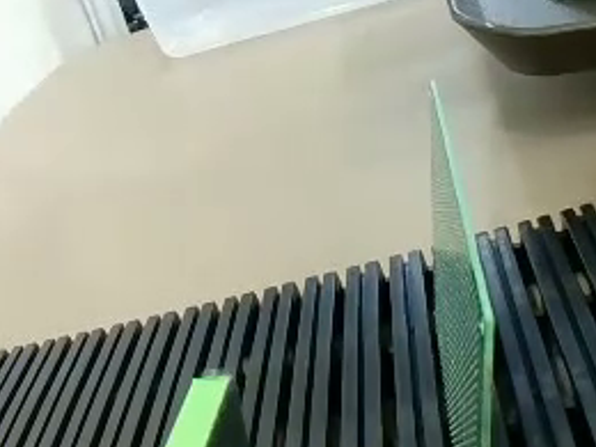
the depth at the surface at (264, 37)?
76.9 centimetres
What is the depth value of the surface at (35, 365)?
31.0 centimetres
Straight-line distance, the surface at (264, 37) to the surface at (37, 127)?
22.9 centimetres
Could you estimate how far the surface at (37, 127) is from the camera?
74.2 centimetres
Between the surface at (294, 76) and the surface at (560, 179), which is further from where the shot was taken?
The surface at (294, 76)
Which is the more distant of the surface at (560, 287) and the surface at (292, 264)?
The surface at (292, 264)
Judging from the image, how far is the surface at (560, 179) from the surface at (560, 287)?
11.3 centimetres
